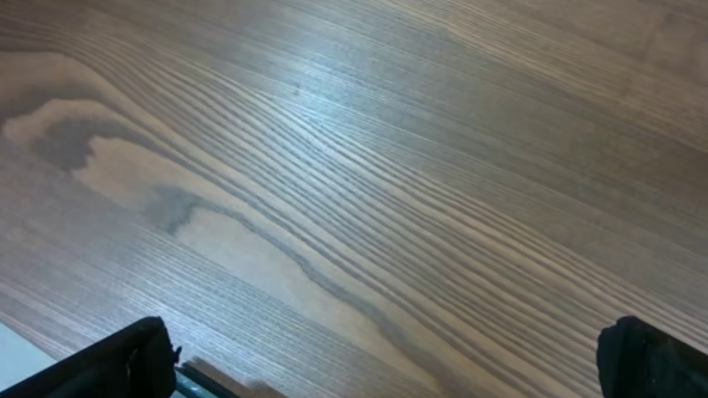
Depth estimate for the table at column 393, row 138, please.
About 39.7 cm from the camera.
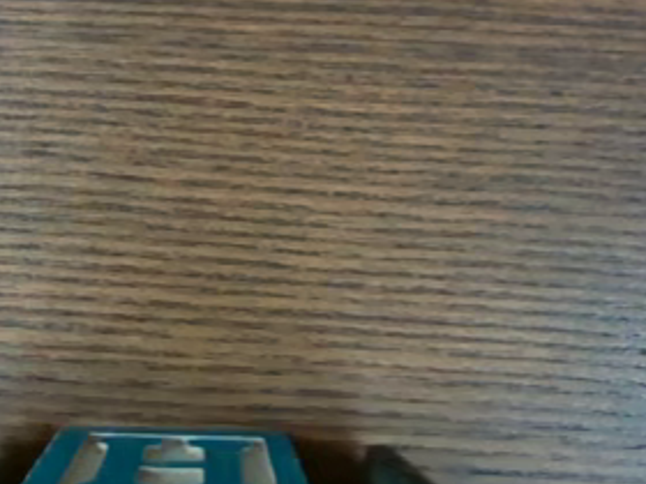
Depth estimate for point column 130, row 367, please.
About 10.0 cm from the camera.
